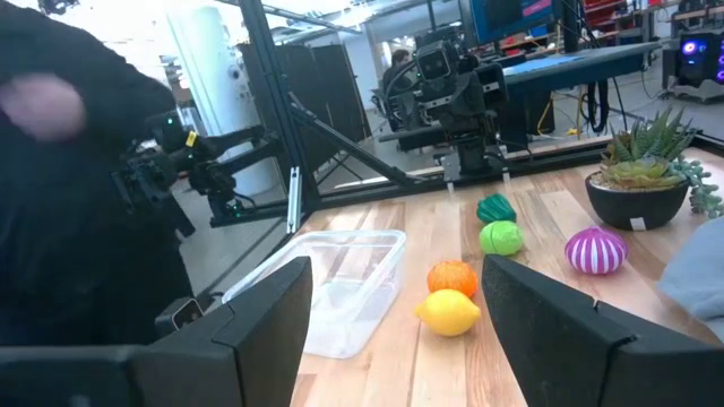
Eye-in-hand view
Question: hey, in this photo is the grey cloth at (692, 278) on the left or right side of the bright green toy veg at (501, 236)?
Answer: Right.

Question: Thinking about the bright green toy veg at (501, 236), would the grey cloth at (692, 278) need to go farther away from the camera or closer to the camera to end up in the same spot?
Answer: Farther.

